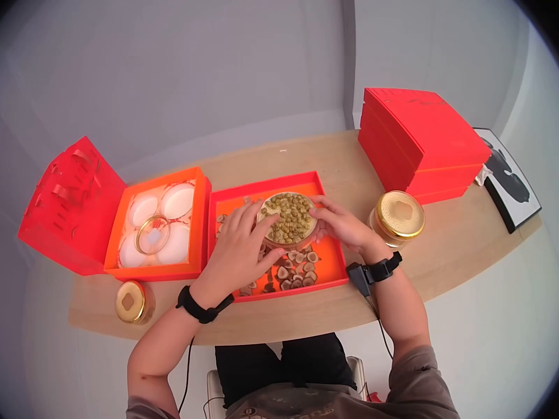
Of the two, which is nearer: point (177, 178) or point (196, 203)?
point (196, 203)

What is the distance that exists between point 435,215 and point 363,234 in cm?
29.3

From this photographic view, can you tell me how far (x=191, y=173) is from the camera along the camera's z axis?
0.554 meters

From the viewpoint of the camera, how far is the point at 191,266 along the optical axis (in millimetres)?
410

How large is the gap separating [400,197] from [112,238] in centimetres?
75.3

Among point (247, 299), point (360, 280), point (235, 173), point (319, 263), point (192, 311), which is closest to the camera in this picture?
point (192, 311)

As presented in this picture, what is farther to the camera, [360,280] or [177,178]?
[177,178]

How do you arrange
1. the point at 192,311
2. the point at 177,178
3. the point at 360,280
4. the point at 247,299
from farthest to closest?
the point at 177,178 → the point at 247,299 → the point at 360,280 → the point at 192,311

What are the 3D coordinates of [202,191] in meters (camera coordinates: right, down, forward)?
(-0.200, -0.050, 0.539)

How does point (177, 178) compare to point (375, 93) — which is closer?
point (375, 93)

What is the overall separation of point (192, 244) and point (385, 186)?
0.510 m

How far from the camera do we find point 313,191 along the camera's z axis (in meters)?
0.583

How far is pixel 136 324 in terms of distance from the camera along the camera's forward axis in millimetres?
394

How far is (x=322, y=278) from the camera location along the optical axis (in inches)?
17.21

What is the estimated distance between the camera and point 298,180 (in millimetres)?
566

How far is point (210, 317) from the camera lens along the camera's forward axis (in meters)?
0.305

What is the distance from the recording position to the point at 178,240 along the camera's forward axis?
1.595 feet

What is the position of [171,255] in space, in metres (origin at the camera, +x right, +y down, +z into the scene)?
(-0.263, 0.111, 0.469)

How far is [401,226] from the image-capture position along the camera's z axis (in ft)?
1.294

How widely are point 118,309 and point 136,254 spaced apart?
0.542 ft

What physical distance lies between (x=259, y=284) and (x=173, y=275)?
19.2cm

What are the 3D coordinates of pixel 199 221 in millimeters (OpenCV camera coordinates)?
(-190, 28, 485)

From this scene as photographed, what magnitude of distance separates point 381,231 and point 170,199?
55.7cm
